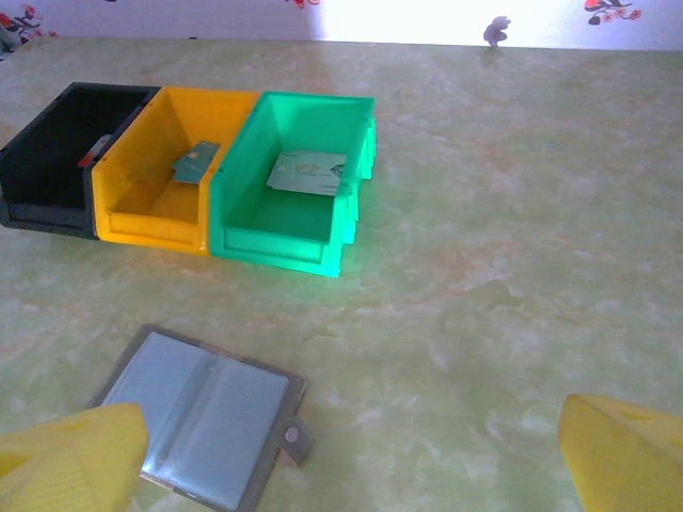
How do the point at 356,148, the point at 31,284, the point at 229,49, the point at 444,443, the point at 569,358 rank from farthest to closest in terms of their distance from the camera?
1. the point at 229,49
2. the point at 31,284
3. the point at 356,148
4. the point at 569,358
5. the point at 444,443

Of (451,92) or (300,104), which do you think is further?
(451,92)

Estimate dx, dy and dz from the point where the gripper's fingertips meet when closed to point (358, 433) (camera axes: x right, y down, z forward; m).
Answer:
(0.008, 0.093, 0.210)

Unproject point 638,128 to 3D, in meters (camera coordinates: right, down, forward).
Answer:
(0.335, -0.146, 0.468)

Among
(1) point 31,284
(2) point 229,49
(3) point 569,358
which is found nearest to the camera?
(3) point 569,358

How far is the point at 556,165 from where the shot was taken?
0.444 meters

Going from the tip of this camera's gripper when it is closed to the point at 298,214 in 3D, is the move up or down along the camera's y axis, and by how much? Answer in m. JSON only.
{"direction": "up", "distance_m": 0.079}

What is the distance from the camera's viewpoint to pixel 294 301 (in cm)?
37.4

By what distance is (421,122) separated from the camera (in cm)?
50.8

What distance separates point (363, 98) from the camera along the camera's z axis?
410 mm

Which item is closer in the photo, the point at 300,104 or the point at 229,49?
the point at 300,104

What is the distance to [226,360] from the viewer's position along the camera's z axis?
33.7 cm

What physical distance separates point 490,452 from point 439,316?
0.110 meters

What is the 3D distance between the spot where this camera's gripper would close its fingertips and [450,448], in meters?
0.233

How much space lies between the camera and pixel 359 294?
0.372 m

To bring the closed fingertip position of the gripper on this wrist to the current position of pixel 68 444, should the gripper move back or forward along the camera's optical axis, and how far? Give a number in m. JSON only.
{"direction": "back", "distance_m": 0.021}

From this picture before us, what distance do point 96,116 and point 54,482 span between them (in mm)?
548

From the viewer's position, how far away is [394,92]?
0.549m

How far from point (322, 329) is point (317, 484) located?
0.119 meters

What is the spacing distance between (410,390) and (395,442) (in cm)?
3.9

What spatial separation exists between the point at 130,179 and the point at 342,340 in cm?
27.0

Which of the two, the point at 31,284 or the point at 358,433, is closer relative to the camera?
the point at 358,433

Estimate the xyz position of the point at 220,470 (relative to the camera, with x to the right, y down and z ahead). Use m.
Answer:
(-0.087, 0.150, 0.289)

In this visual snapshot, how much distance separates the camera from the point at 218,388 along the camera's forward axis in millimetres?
322

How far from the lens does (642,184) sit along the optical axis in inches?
16.52

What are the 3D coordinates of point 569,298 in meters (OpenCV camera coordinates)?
(0.192, 0.035, 0.352)

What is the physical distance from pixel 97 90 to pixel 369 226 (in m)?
0.354
